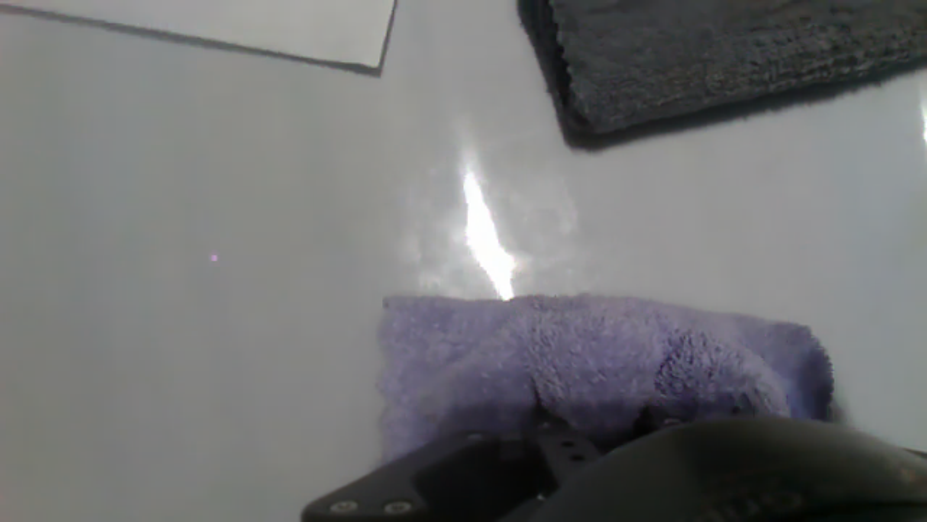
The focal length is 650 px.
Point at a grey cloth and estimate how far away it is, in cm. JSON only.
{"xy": [648, 60], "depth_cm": 23.2}
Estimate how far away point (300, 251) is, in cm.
24.2
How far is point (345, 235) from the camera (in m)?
0.24
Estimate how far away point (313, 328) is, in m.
0.24
